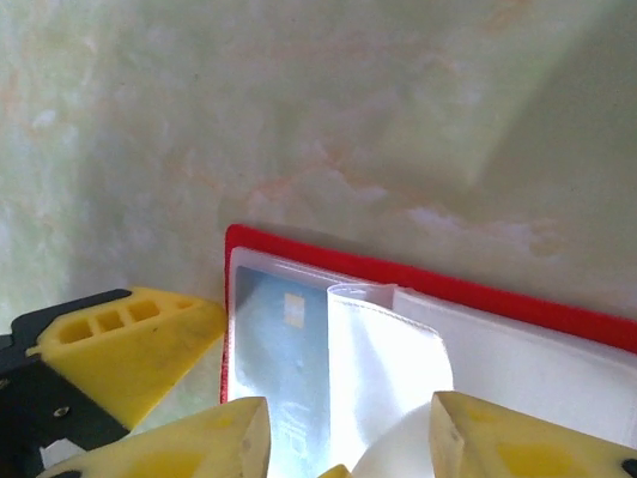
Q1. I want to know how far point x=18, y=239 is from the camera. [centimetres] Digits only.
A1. 31.0

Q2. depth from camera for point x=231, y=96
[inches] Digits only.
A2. 6.7

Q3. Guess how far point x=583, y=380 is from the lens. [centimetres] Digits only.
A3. 10.7

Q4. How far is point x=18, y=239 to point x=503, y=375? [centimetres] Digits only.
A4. 31.1

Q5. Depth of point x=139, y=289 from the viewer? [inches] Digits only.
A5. 7.4

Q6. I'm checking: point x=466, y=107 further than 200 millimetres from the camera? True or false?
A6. false

